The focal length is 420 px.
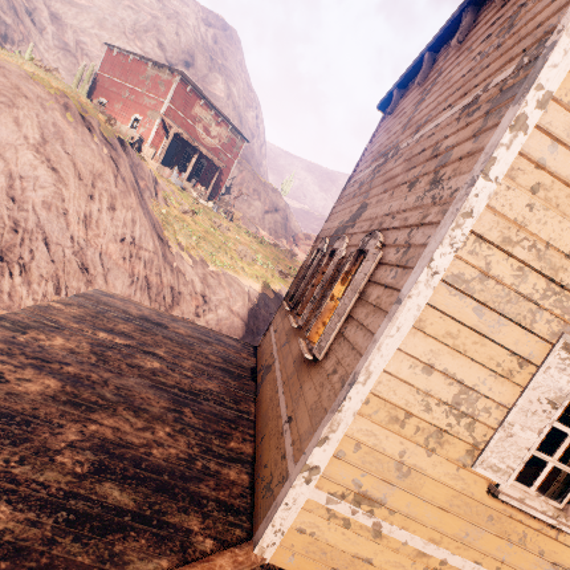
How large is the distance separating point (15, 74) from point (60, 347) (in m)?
15.2

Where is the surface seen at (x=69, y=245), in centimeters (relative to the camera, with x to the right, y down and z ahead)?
(-774, -131, 1543)

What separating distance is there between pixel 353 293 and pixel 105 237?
46.1ft

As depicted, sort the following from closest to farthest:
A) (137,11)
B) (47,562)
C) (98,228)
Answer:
(47,562), (98,228), (137,11)

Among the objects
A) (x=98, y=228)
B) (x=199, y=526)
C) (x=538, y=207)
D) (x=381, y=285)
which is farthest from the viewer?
(x=98, y=228)

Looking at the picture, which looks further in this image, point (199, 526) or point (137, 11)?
point (137, 11)

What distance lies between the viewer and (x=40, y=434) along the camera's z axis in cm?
408

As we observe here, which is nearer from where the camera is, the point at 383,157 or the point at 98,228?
the point at 383,157

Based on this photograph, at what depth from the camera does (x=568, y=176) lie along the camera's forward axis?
11.2 feet

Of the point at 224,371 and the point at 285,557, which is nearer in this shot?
the point at 285,557

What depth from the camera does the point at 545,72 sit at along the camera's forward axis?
3306mm

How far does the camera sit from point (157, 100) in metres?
32.5

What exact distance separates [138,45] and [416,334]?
71536 millimetres

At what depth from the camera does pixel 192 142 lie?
32.9 m

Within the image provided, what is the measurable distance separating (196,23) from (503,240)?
82908 mm

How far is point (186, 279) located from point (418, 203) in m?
16.5

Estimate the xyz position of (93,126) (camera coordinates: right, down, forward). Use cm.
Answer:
(-783, -631, 1821)

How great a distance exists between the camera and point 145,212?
18622 millimetres

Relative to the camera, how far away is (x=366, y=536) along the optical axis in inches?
141

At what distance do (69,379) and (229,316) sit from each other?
15.6 metres

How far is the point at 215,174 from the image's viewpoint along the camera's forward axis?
130ft

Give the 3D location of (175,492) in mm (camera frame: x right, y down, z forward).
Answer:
(-1094, 2078, 3984)

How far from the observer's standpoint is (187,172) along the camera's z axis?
34200mm
